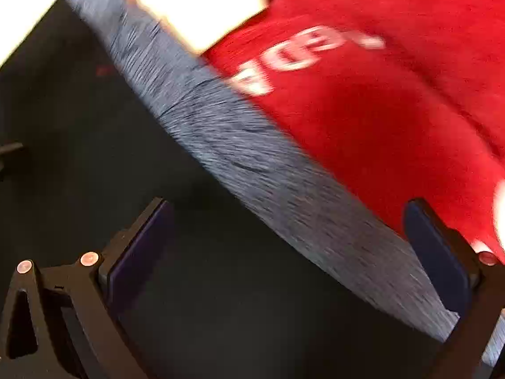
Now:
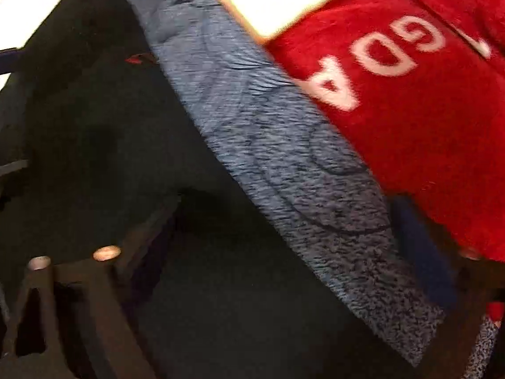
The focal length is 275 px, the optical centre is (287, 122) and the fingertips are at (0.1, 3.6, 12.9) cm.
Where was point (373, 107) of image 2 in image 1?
[284, 93]
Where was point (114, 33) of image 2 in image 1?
[84, 51]
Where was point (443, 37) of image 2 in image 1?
[338, 39]
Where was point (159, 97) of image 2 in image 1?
[126, 102]
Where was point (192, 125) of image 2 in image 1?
[158, 124]
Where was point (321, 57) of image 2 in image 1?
[242, 61]
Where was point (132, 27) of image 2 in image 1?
[98, 46]
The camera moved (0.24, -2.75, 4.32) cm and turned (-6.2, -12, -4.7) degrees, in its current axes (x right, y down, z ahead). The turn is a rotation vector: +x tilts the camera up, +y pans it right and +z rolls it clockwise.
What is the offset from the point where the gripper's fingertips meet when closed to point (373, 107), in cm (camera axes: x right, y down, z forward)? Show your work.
Same point in image 1: (284, 93)
Lens distortion: small
Without the rotation = (284, 93) rotated by (6.2, 12, 4.7) degrees = (347, 64)
Disparity in y = 64 - 107 = -43 px
Pixels from centre = 64 - 122 = -58 px
Depth = (focal length * move down - pixels from centre * move ahead) / disparity = (275 * (-2.75) - (-58) * 4.32) / (-43) = (-756.25 - (-250.56)) / (-43) = -505.69 / (-43) = 11.8 cm
Right of the camera ~ 3.8 cm
Down from the camera ~ -0.7 cm
From the fingertips = (right, down, depth) - fingertips = (3.8, -0.7, 11.8) - (0.1, 3.6, 12.9) = (3.7, -4.3, -1.1) cm
Between the fingers? no
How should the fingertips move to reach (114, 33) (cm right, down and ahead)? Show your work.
Same point in image 1: (84, 51)
Lens distortion: too large to triangulate
Depth ~ 15.3 cm
Right of the camera ~ -11.8 cm
Down from the camera ~ -6.1 cm
From the fingertips = (right, down, depth) - fingertips = (-11.8, -6.1, 15.3) - (0.1, 3.6, 12.9) = (-11.9, -9.7, 2.4) cm
Between the fingers? no
